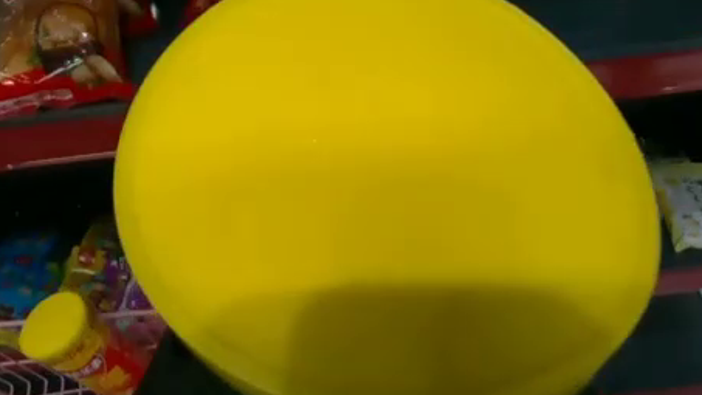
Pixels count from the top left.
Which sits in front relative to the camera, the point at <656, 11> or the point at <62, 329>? the point at <62, 329>
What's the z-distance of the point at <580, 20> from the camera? 57.4 cm
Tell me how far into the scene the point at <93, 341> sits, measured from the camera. 44.0 cm
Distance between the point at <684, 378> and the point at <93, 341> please 121.6 cm
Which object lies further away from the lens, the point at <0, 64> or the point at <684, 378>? the point at <684, 378>
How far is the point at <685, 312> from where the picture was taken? 125.1 cm
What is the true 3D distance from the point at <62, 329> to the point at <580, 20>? 60.2 cm
